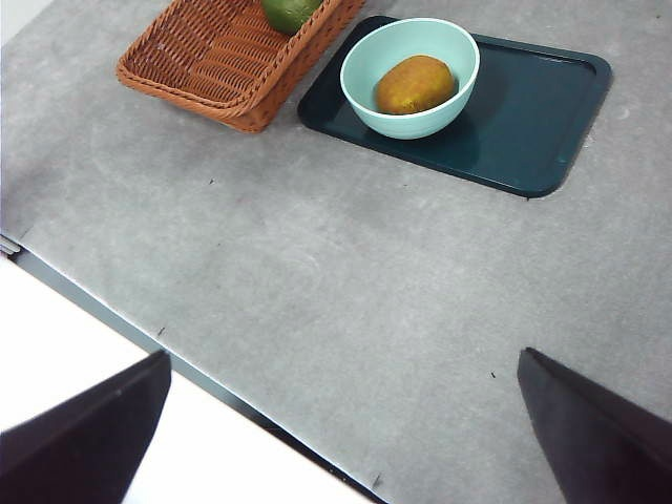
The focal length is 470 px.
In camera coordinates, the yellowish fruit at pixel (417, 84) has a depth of 41 cm.
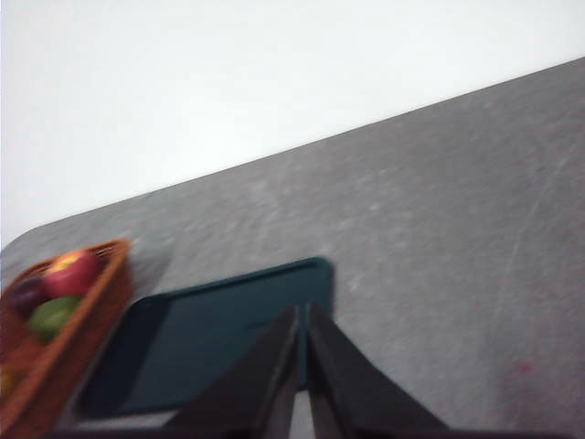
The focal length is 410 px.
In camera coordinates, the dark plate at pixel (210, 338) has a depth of 42 cm.
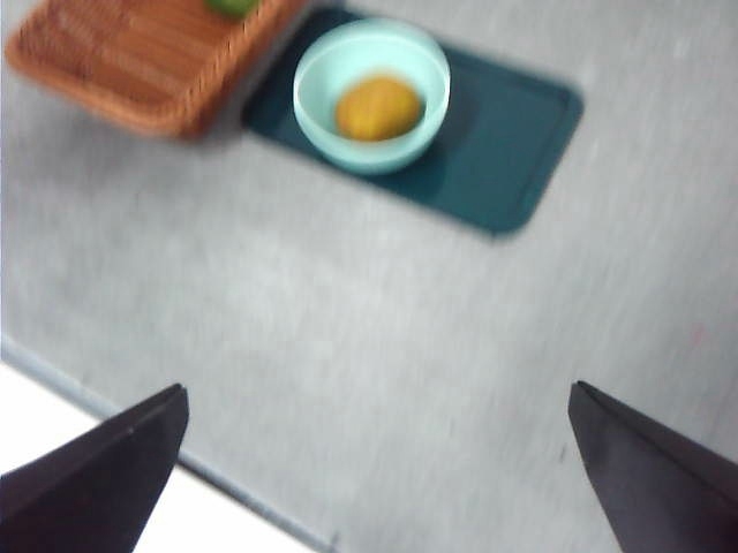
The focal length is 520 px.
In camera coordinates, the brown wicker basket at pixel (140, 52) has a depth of 49 cm.
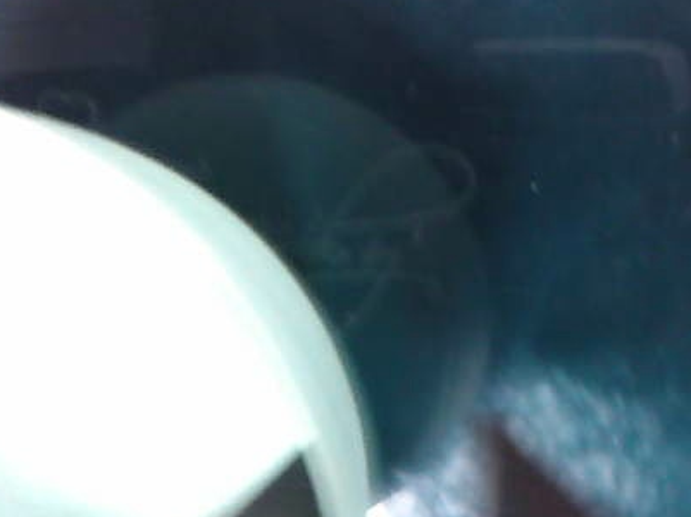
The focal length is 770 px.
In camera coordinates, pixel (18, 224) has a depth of 12 cm.
